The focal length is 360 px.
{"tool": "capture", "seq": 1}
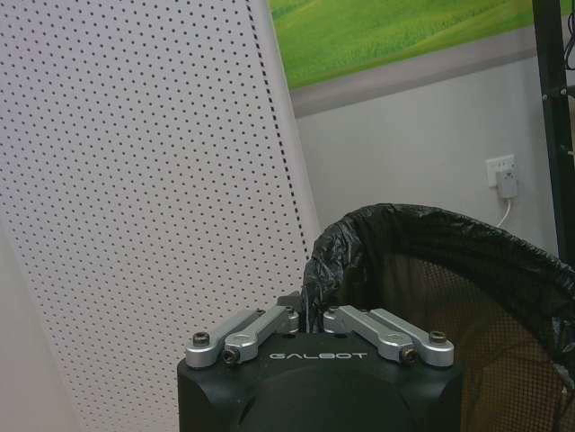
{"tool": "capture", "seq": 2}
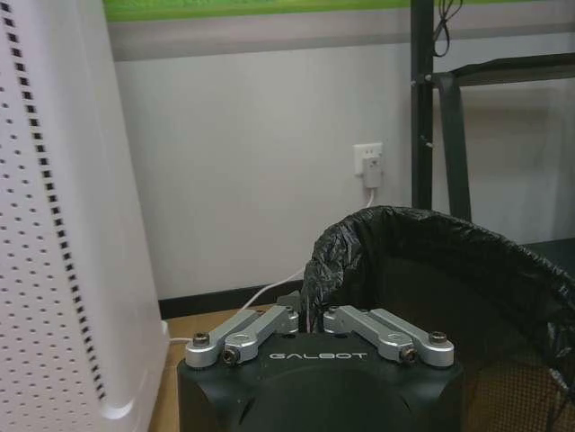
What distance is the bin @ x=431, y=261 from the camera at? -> 27.0 centimetres
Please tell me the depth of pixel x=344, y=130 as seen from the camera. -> 96.9 centimetres
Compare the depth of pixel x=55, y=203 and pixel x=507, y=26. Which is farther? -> pixel x=507, y=26
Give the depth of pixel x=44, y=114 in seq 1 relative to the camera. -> 57.5 centimetres
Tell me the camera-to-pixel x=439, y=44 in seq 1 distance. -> 100.2 centimetres
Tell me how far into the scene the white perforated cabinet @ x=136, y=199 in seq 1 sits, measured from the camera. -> 59.3 centimetres
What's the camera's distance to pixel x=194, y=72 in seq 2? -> 87.7 centimetres
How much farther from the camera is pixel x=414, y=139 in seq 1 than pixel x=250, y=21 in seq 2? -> 19.2 centimetres
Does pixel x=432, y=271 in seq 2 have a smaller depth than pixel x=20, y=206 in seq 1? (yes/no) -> yes
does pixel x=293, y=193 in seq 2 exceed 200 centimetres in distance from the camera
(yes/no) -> no
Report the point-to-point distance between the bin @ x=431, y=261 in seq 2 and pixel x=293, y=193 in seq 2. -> 73.3 centimetres
